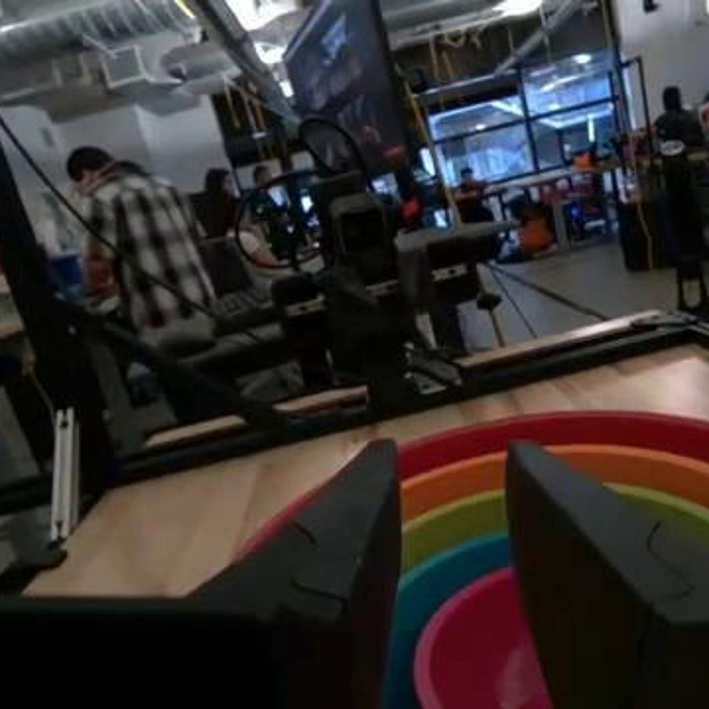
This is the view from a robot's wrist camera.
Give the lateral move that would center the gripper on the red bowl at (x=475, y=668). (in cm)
2.9 cm right.
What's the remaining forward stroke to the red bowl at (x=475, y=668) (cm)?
12.2 cm.
